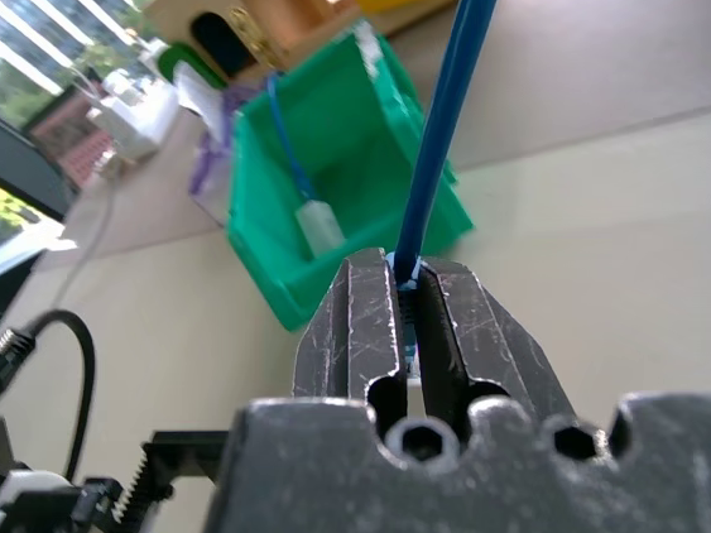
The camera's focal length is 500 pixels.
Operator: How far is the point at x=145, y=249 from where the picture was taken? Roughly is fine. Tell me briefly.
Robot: The camera is 505mm from the point at x=145, y=249.
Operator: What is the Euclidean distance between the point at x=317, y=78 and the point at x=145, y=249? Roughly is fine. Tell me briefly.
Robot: Straight line: 264mm.
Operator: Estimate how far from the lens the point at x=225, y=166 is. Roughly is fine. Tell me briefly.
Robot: That's 431mm.
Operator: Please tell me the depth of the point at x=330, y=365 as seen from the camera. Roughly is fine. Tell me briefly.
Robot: Its depth is about 66mm.
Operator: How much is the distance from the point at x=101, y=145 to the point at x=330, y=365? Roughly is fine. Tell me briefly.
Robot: It's about 803mm.
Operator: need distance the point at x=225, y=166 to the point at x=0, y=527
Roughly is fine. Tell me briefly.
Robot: Somewhere around 322mm.
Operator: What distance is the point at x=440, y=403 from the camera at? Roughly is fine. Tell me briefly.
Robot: 71mm, roughly.
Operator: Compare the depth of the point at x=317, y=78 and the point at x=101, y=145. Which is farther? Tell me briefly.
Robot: The point at x=101, y=145 lies farther out.
